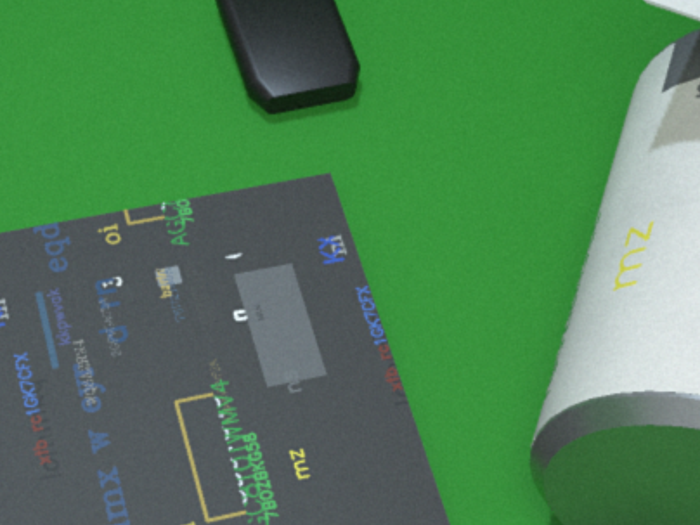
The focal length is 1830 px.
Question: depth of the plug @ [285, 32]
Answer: 472 millimetres

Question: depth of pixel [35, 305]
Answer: 414 millimetres

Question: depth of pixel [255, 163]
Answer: 459 millimetres

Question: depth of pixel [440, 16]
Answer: 491 millimetres

